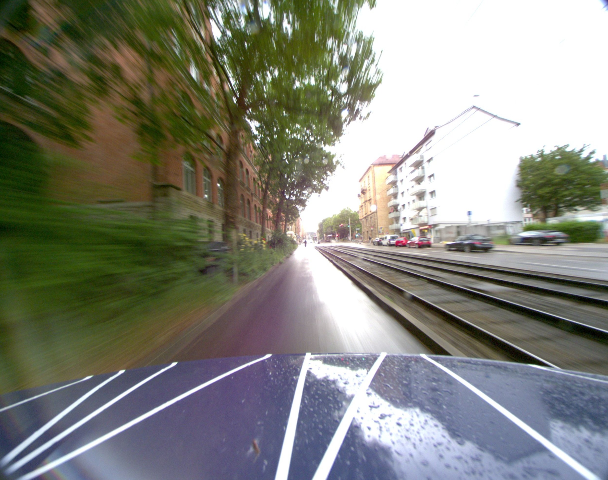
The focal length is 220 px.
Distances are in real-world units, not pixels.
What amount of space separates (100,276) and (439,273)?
942 centimetres

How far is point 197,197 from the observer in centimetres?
1634

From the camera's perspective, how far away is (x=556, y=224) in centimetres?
2215

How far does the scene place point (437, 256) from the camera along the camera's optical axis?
13.6 metres

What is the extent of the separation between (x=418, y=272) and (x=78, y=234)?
9.69m

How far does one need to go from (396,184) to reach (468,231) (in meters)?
19.6

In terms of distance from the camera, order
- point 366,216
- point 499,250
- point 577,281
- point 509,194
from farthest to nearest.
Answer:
point 366,216 → point 509,194 → point 499,250 → point 577,281

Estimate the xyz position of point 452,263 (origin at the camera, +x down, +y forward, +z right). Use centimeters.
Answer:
(116, 1084, 737)

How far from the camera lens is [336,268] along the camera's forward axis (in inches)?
422

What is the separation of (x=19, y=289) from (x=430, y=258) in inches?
586

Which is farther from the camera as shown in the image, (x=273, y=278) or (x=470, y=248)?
(x=470, y=248)

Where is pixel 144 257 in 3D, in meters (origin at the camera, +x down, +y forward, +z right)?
(0.33, 4.17, -2.93)

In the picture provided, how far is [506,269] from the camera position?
26.3 ft

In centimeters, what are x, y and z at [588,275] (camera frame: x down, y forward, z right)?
(116, 702, 926)

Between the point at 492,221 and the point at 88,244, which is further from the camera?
the point at 492,221

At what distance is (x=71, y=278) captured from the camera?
8.35ft

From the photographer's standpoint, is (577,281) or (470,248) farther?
(470,248)

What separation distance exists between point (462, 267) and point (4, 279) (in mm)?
12665

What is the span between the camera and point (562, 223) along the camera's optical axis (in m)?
21.5

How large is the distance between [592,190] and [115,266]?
45.3 meters

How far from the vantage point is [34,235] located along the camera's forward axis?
256 centimetres

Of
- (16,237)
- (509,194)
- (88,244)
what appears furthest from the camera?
(509,194)

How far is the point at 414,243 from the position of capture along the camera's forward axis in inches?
1152
